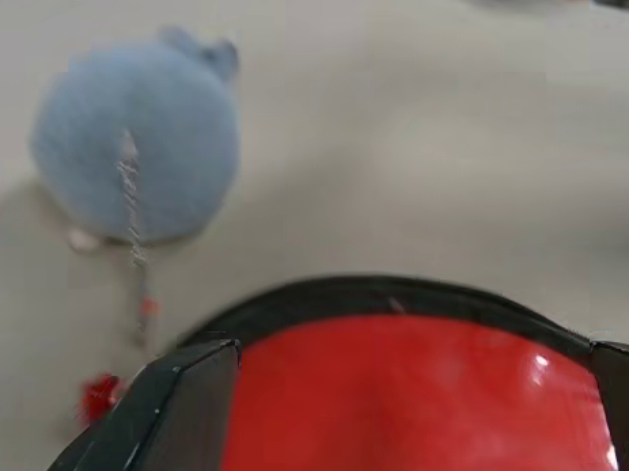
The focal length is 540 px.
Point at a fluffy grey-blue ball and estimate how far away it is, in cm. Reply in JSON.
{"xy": [159, 90], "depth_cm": 19.6}
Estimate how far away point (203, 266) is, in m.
0.220
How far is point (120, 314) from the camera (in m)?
0.199
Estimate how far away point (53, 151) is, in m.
0.195
